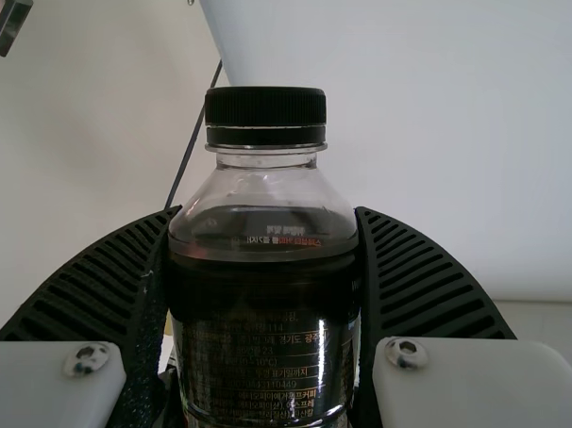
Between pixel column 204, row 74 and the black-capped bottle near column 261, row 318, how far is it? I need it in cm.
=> It's about 54.2 centimetres.
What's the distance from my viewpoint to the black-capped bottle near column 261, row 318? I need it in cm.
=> 9.4 centimetres, roughly.
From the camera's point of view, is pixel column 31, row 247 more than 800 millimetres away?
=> no
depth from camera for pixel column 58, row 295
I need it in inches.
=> Approximately 3.4 inches.
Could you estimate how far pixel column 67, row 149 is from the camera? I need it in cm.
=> Pixel column 67, row 149 sits about 34.8 centimetres away.
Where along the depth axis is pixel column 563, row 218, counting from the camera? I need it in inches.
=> 30.1 inches or so.
